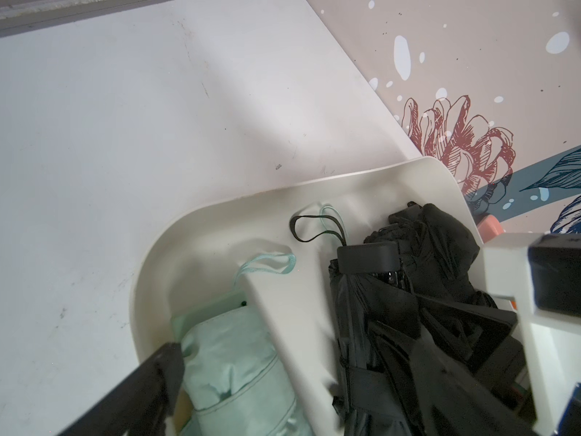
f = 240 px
### From where this photo was taken, how far away is point <103, 133> (centimetres)? A rough figure will do.
Approx. 20 cm.

### Checking: how far is point <235, 171> from my camera right now (centimetres)? A rough figure will do.
Approx. 25 cm.

### Tell me the distance between point <235, 171> and point <365, 338>. [centimetres] A rough figure will do.
Approx. 19 cm.

### what depth is point <579, 227> at
[centimetres] A rough figure will do.
Approx. 43 cm.

### Of point <400, 70> and point <365, 338>, which sits deeper in the scene?
Point <400, 70>.

### Give me the depth of point <387, 350>. [centimetres] A rough figure will do.
Approx. 19 cm.

### Depth to point <479, 92>, please. [centimetres] A rough figure will do.
Approx. 39 cm.

### Kindly provide the distance between point <400, 70> and point <103, 133>. [centimetres] A rough figure will do.
Approx. 46 cm.

